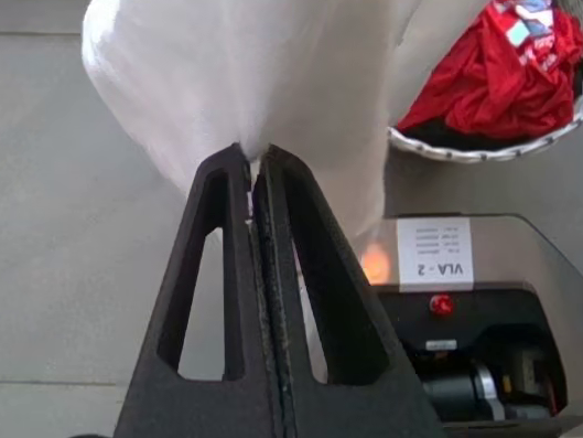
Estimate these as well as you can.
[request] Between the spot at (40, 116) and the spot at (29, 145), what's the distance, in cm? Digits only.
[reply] 5.1
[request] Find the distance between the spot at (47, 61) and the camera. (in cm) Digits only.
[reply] 113.9
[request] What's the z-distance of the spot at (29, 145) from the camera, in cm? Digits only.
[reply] 112.2
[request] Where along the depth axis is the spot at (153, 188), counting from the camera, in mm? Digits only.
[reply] 1148
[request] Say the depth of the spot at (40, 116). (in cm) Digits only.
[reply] 112.9
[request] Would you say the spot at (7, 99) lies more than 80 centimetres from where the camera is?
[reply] Yep.
